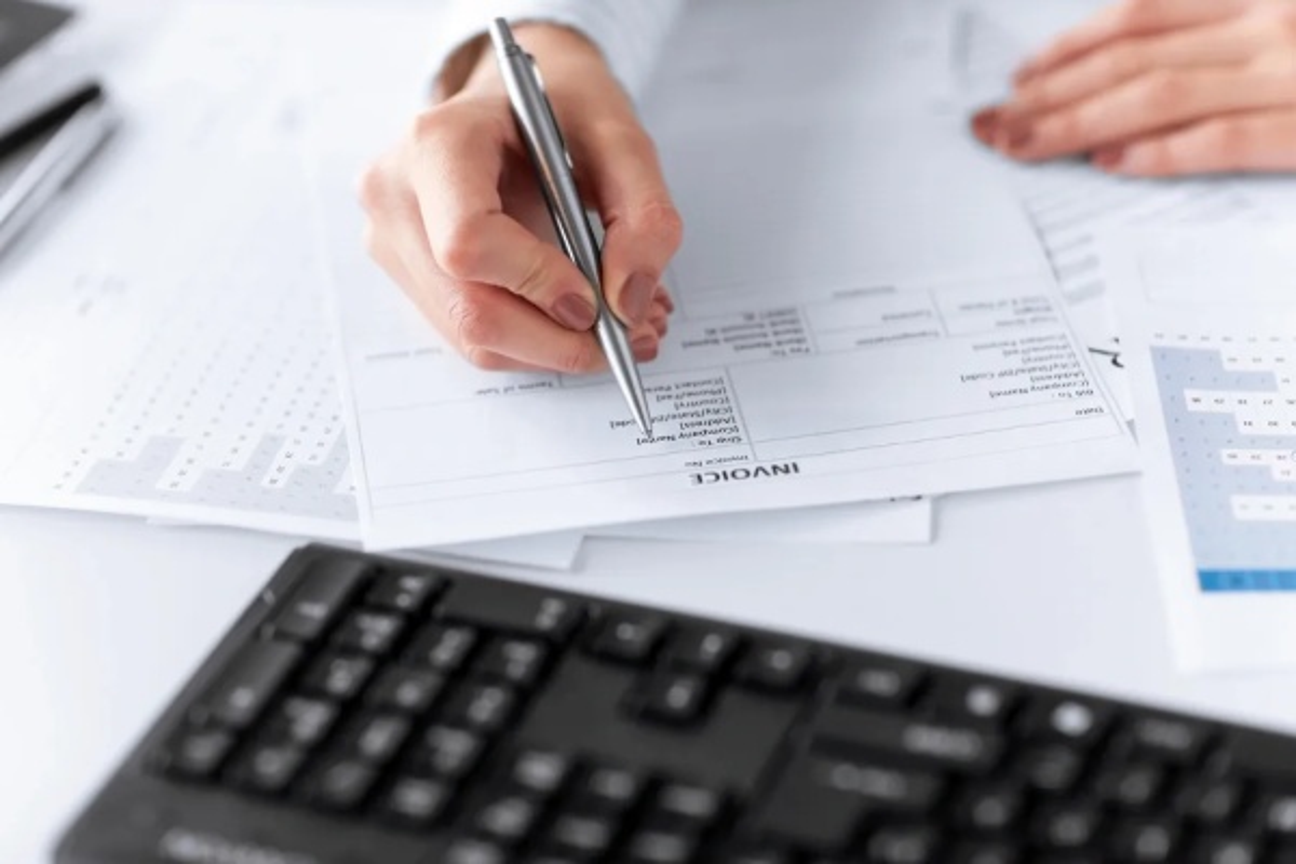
Q: How wide do my fingers need to spread to hold the silver pen at column 564, row 208?
A: 9 mm
Q: how far the keyboard key at column 912, row 739 from the invoice form at column 750, row 361
A) 874 mm
B) 405 mm
C) 188 mm
D) 87 mm
A: C)
Q: What's your best estimate of how long the keyboard key at column 912, row 739 is?
A) 43 mm
B) 21 mm
A: A)
Q: Looking at this picture, how long is the silver pen at column 564, row 208?
A) 511 mm
B) 131 mm
C) 259 mm
A: B)
